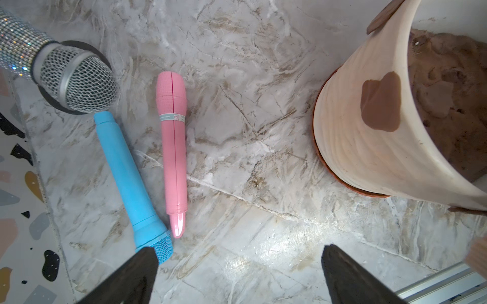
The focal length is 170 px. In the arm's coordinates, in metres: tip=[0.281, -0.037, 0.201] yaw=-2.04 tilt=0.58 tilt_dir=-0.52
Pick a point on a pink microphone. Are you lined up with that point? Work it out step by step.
Pink microphone: at (171, 100)
Where the gripper would land: (236, 203)
Error right in the image ≈ -0.095 m
Error up in the image ≈ 0.146 m
Image right, in the arm's axes = (cos(yaw), sin(yaw)) = (cos(-2.04), sin(-2.04)) = (-0.452, -0.892)
Image up, in the arm's axes = (-sin(yaw), cos(yaw)) = (0.892, -0.452)
Move = error right × image right + error up × image up = -0.095 × (-0.452, -0.892) + 0.146 × (0.892, -0.452) = (0.173, 0.019) m
Goal = tip + move = (0.281, -0.037) + (0.173, 0.019) = (0.454, -0.018) m
Length of the move = √(0.173² + 0.019²) = 0.174 m
Lined up (within 0.02 m)? 0.174 ≥ 0.02, so no
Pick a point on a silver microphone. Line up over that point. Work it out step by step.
Silver microphone: at (65, 69)
Where the gripper would land: (236, 203)
Error right in the image ≈ -0.135 m
Error up in the image ≈ 0.120 m
Image right, in the arm's axes = (cos(yaw), sin(yaw)) = (cos(-2.04), sin(-2.04)) = (-0.452, -0.892)
Image up, in the arm's axes = (-sin(yaw), cos(yaw)) = (0.892, -0.452)
Move = error right × image right + error up × image up = -0.135 × (-0.452, -0.892) + 0.120 × (0.892, -0.452) = (0.168, 0.066) m
Goal = tip + move = (0.281, -0.037) + (0.168, 0.066) = (0.449, 0.029) m
Length of the move = √(0.168² + 0.066²) = 0.180 m
Lined up already (within 0.02 m)? 0.180 ≥ 0.02, so no
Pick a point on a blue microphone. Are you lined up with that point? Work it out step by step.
Blue microphone: at (151, 232)
Where the gripper would land: (236, 203)
Error right in the image ≈ -0.121 m
Error up in the image ≈ -0.032 m
Image right, in the arm's axes = (cos(yaw), sin(yaw)) = (cos(-2.04), sin(-2.04)) = (-0.452, -0.892)
Image up, in the arm's axes = (-sin(yaw), cos(yaw)) = (0.892, -0.452)
Move = error right × image right + error up × image up = -0.121 × (-0.452, -0.892) + (-0.032) × (0.892, -0.452) = (0.026, 0.122) m
Goal = tip + move = (0.281, -0.037) + (0.026, 0.122) = (0.307, 0.085) m
Length of the move = √(0.026² + 0.122²) = 0.125 m
Lined up (within 0.02 m)? 0.125 ≥ 0.02, so no
